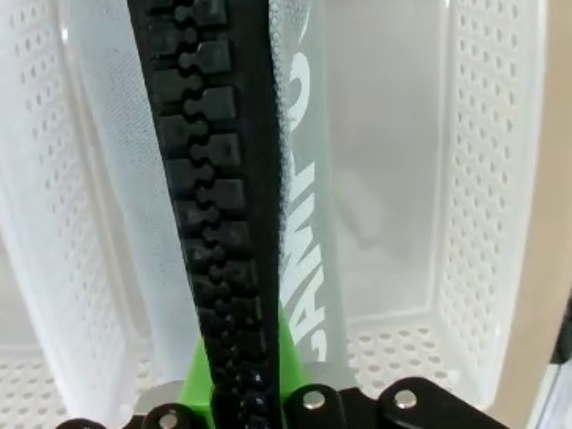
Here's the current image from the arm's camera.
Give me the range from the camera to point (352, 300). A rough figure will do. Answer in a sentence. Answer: The distance from the camera to point (352, 300) comes out to 33 cm.
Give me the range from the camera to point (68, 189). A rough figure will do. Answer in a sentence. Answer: The distance from the camera to point (68, 189) comes out to 26 cm.
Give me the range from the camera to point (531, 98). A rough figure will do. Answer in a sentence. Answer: The distance from the camera to point (531, 98) comes out to 21 cm.
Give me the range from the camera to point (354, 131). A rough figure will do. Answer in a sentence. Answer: The distance from the camera to point (354, 131) comes out to 28 cm.
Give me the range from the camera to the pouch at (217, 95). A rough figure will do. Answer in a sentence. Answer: The distance from the camera to the pouch at (217, 95) comes out to 9 cm.
